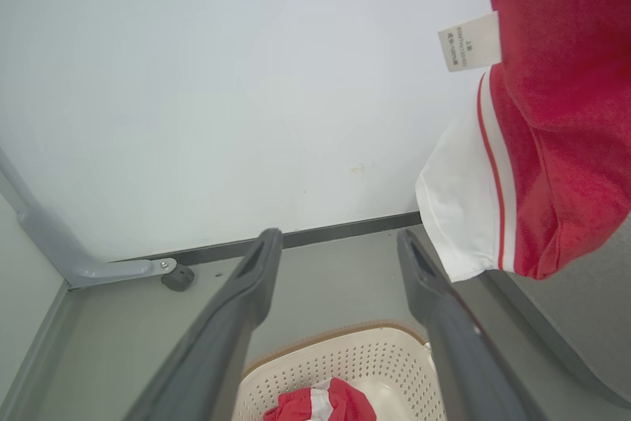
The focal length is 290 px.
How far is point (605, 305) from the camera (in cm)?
40.3
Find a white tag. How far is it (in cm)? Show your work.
Location: (470, 41)
Edges: (467, 22), (478, 68)
Apparent span = √((478 − 467)² + (68 − 22)²) = 47 px
Actual span ≈ 2.5 cm
Distance from the camera = focal length × actual span ÷ apparent span = 290 × 2.5 ÷ 47 = 15.4 cm
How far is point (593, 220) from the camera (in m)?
0.161
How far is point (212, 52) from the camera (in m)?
0.448
